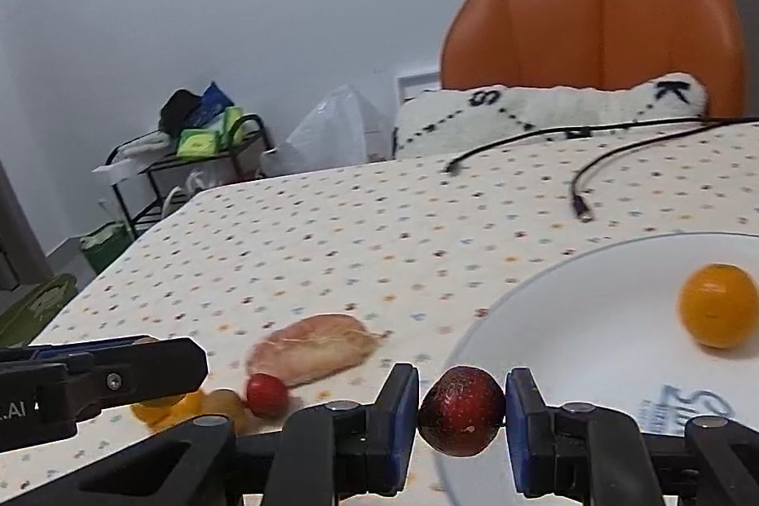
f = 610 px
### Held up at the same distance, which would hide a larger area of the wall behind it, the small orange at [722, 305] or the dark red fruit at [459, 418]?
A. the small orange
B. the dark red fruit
A

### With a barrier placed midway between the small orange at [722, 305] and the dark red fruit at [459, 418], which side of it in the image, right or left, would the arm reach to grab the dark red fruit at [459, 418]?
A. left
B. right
A

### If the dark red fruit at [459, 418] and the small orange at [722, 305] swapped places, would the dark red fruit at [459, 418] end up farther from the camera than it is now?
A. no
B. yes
B

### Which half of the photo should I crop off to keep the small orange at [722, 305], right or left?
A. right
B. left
B

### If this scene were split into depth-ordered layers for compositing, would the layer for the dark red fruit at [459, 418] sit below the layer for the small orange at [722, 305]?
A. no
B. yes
A

